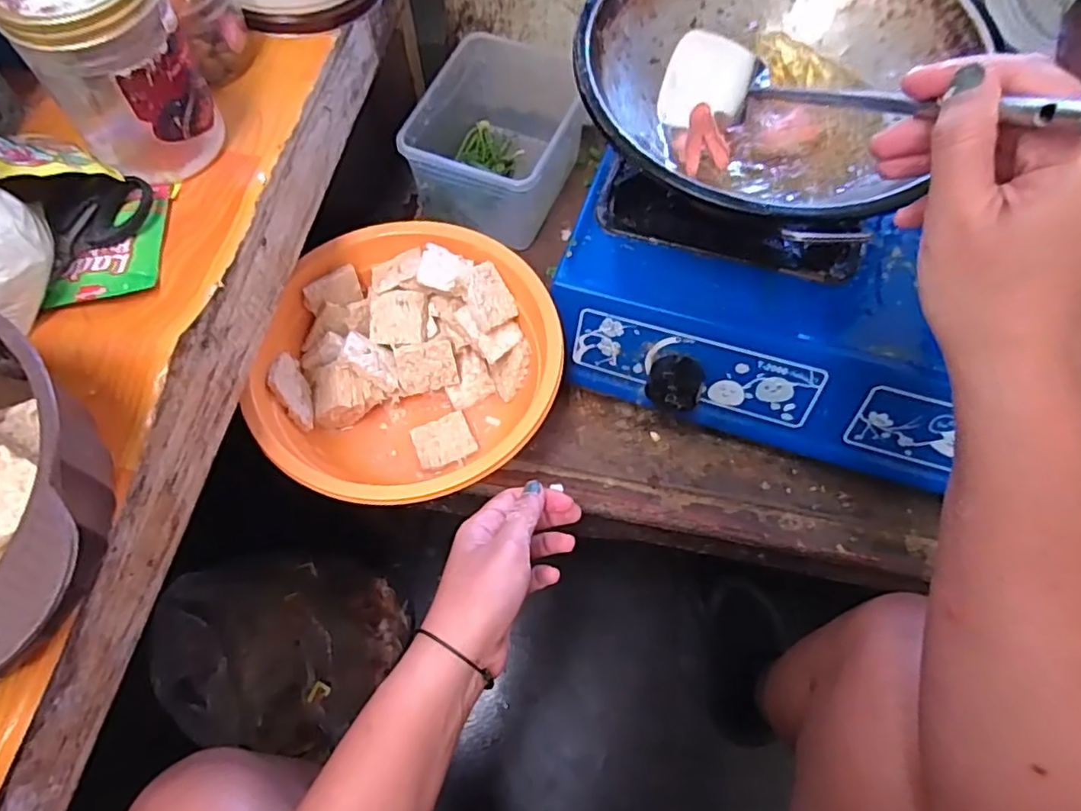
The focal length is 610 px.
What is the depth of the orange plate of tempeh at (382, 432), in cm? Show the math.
Edge pixels: (251, 365), (564, 365)
Physical size: about 28.5 cm
Size in the image = 564 - 251 = 313 px
Distance = focal length * physical size / size in the image = 610 * 28.5 / 313 = 55.5 cm
